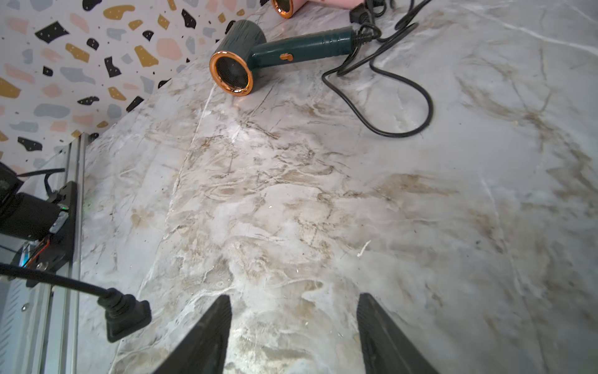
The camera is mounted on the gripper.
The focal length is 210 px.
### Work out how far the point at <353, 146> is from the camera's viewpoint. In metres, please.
approx. 0.246 metres

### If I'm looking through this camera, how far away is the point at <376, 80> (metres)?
approx. 0.288 metres

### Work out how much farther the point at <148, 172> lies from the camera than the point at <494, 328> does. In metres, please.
approx. 0.230 metres

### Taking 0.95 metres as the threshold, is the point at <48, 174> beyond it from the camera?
no

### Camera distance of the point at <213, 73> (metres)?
approx. 0.357 metres

